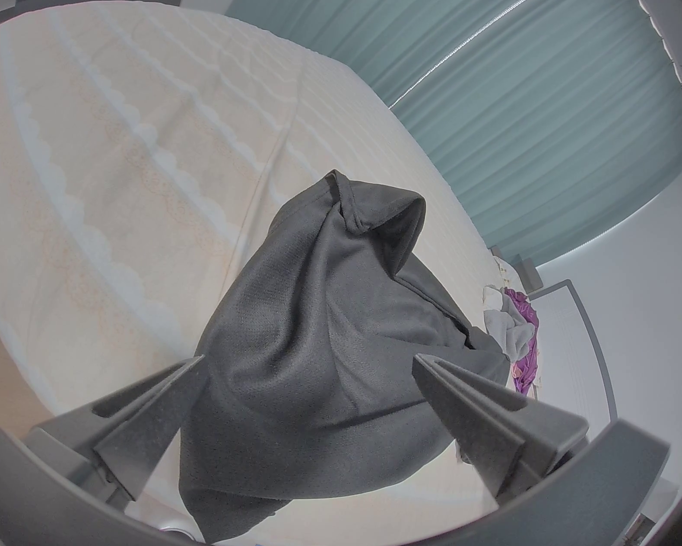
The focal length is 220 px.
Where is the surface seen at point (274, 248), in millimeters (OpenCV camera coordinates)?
(-46, -17, 150)

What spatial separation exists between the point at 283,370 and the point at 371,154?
1.386ft

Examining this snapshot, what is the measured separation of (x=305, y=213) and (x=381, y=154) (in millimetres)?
361

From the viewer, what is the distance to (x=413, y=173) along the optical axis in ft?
2.020

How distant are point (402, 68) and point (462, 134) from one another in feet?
1.870

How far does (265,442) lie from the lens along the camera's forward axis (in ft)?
0.340

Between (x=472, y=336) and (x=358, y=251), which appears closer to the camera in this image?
(x=358, y=251)

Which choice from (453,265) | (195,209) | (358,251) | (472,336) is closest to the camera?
(195,209)

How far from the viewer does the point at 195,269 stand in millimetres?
118

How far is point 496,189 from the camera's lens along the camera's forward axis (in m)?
1.363

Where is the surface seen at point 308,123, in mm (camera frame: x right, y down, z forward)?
(-44, -218, 284)

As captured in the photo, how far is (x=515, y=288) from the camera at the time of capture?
1144 mm

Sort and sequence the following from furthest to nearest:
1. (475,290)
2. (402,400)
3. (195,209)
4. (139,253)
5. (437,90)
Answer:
(437,90)
(475,290)
(402,400)
(195,209)
(139,253)

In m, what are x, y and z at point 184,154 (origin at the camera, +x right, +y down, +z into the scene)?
(-0.119, -0.090, 0.132)

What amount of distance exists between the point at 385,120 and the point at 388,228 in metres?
0.729

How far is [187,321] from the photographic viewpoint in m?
0.106

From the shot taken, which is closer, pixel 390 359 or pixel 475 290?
pixel 390 359

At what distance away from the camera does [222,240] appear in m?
0.137

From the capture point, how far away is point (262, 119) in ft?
0.697

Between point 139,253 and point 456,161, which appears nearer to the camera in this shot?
point 139,253

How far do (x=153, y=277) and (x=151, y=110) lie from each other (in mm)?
149

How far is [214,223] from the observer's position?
136 millimetres

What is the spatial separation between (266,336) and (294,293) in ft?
0.123
